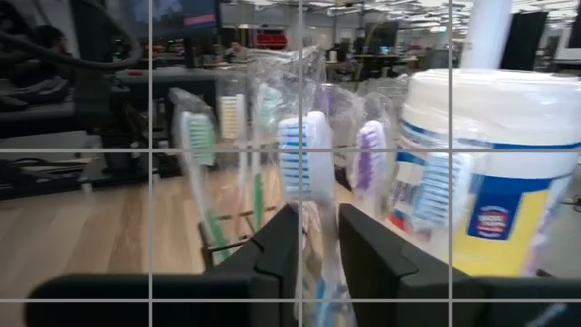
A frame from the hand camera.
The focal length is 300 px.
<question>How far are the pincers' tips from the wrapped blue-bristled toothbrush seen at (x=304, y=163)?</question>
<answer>26 millimetres</answer>
